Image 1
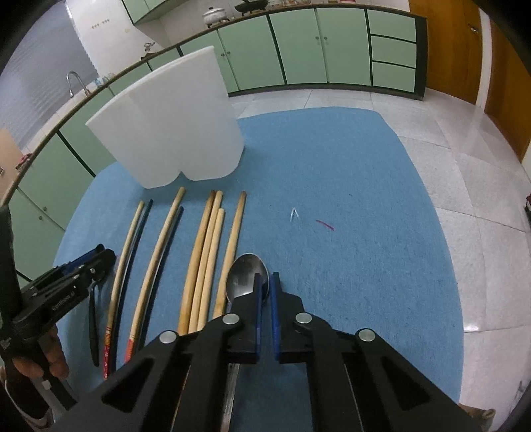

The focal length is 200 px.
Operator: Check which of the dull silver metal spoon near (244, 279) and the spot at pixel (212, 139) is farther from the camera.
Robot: The spot at pixel (212, 139).
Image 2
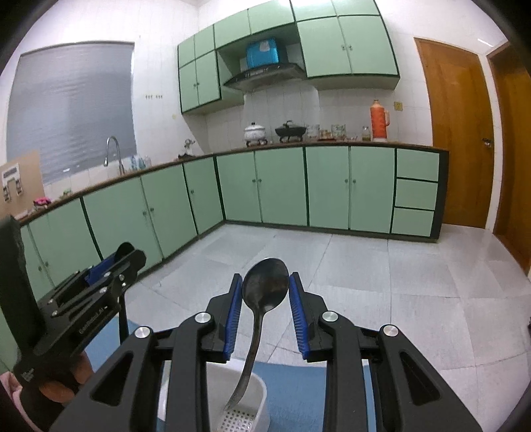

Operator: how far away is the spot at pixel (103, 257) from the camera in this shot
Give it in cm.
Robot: 105.1 cm.
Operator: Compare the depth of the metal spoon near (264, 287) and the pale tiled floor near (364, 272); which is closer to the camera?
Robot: The metal spoon.
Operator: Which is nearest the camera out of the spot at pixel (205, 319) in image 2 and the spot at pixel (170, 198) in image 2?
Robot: The spot at pixel (205, 319) in image 2.
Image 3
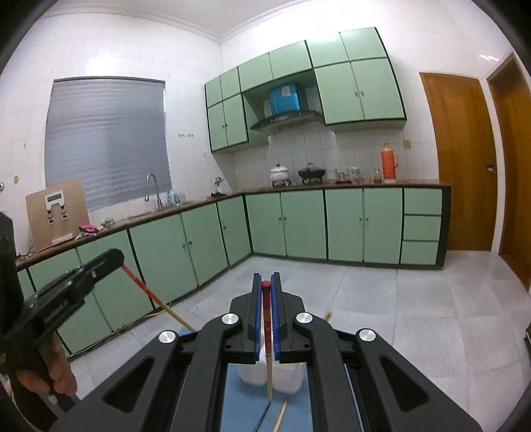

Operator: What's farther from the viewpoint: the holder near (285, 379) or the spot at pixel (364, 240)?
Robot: The spot at pixel (364, 240).
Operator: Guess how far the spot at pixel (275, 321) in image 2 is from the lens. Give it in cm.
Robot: 93.4 cm.
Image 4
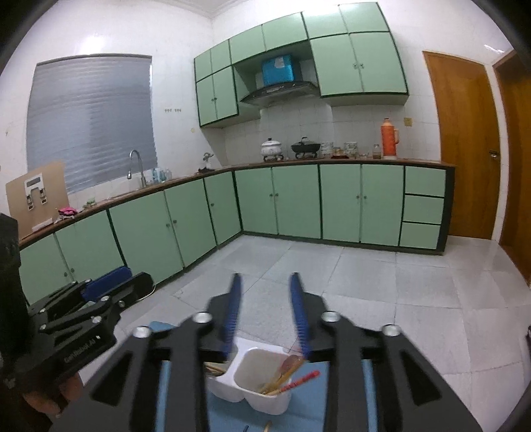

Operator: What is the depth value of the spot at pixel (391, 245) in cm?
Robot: 153.9 cm.
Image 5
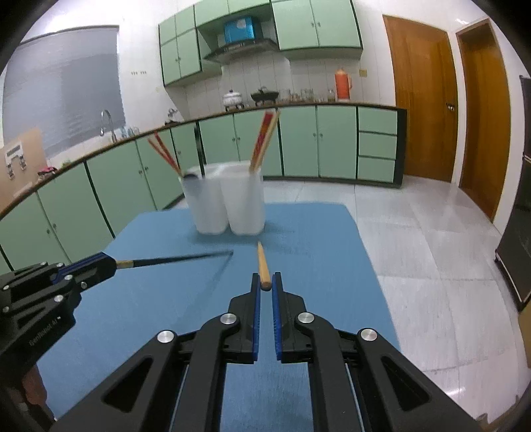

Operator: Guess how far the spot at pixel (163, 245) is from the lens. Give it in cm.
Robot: 38.7 cm.
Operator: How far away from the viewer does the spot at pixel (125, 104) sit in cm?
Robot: 153.4 cm.
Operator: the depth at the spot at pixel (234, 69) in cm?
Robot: 200.8 cm.
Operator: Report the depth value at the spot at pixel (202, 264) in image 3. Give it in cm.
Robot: 181.2 cm.
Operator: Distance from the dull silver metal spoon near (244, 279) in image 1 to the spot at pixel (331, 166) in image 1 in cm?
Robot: 12.5 cm.
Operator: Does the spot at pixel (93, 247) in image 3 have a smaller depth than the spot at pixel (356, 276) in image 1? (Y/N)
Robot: N.
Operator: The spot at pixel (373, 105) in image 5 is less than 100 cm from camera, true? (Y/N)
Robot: N.
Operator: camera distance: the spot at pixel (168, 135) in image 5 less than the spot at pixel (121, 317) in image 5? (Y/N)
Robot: N.
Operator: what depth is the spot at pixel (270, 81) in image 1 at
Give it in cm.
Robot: 148.0 cm.
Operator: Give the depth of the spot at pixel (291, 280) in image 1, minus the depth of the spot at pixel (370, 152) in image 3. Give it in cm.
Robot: -180.1 cm.
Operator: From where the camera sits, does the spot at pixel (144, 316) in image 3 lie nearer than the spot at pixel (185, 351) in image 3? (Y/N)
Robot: N.
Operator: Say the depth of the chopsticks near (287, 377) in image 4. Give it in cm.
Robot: 19.4 cm.
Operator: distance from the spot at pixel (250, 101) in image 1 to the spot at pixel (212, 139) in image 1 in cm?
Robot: 170.0 cm.
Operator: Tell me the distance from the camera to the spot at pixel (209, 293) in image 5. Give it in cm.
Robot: 27.1 cm.
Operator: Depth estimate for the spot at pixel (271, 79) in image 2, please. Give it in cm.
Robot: 167.2 cm.
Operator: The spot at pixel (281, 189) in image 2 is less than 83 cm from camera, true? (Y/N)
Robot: N.
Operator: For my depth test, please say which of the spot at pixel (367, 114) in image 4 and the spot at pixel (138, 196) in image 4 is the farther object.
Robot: The spot at pixel (367, 114) in image 4.
